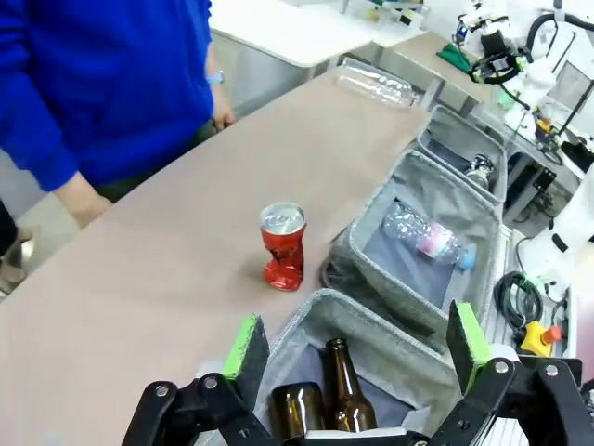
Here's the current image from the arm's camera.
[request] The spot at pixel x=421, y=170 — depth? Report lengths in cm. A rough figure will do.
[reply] 58 centimeters
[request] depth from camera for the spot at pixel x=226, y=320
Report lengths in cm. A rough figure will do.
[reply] 41 centimeters
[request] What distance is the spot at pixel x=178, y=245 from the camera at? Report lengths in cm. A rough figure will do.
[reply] 45 centimeters
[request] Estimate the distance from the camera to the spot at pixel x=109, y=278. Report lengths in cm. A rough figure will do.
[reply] 39 centimeters
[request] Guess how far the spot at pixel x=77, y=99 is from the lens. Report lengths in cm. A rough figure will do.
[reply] 38 centimeters
